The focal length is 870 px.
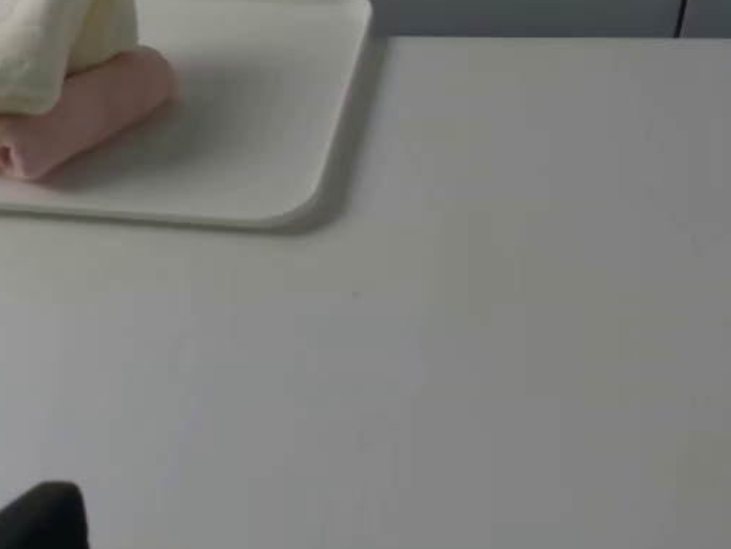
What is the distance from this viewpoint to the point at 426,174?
552 millimetres

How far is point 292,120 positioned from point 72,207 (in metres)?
0.154

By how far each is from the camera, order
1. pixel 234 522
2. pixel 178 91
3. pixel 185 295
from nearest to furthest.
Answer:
pixel 234 522, pixel 185 295, pixel 178 91

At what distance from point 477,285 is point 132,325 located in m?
0.191

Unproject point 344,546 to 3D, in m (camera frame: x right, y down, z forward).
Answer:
(-0.009, 0.120, 0.385)

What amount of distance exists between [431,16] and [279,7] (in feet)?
0.404

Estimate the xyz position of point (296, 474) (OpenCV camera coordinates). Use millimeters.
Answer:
(-32, 94, 411)

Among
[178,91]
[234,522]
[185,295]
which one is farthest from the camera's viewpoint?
[178,91]

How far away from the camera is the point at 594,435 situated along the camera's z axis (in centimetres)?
41.5

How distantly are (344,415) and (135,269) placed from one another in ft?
0.536

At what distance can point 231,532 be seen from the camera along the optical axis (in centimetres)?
39.4

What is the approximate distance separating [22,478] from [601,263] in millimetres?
321

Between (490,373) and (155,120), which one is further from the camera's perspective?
(155,120)

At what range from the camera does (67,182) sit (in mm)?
566

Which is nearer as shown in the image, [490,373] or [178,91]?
[490,373]

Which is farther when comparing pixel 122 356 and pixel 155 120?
pixel 155 120

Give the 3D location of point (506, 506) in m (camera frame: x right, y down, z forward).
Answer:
(0.064, 0.105, 0.393)

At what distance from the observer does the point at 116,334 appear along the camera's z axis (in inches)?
18.85

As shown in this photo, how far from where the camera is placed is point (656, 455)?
15.96 inches

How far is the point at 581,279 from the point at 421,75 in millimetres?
218

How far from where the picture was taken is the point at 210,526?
397 millimetres

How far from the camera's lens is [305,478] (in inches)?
16.14

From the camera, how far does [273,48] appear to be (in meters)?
0.656
